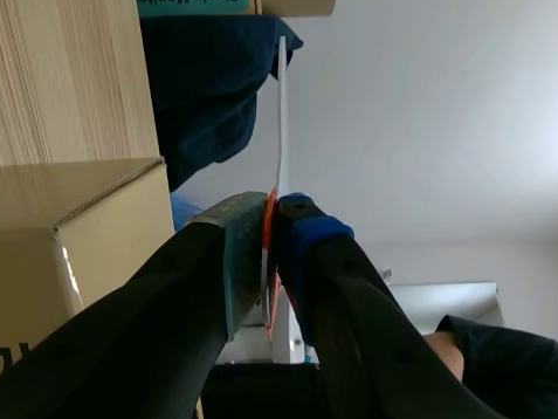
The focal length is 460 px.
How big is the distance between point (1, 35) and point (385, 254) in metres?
2.572

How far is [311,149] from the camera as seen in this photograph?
1.721 meters

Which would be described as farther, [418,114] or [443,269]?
[443,269]

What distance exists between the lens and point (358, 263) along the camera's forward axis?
9.2 centimetres

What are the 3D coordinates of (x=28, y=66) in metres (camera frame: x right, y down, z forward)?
(-0.162, -0.093, 0.305)

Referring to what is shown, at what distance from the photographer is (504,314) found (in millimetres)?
2478

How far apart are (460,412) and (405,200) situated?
2104mm

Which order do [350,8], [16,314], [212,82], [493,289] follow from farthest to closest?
[493,289] → [350,8] → [212,82] → [16,314]

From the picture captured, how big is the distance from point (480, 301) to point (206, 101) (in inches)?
97.09

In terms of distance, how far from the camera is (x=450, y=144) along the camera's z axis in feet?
5.398

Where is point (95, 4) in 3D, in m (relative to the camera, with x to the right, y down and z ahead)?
(-0.154, -0.173, 0.390)

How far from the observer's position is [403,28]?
1152 millimetres

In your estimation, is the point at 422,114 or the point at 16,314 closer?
the point at 16,314

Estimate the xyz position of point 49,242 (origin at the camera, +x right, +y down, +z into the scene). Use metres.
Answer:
(-0.070, 0.010, 0.145)

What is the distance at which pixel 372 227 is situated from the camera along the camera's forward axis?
94.28 inches

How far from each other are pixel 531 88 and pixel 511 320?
1.593 m

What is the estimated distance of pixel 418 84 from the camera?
1350 millimetres

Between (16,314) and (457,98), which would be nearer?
(16,314)

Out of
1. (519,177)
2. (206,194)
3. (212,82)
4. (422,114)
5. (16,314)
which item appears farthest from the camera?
(206,194)

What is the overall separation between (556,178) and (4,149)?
6.708 ft

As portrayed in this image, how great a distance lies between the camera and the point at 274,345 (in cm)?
232.1

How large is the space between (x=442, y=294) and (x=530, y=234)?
0.596 m

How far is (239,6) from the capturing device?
1.749 ft
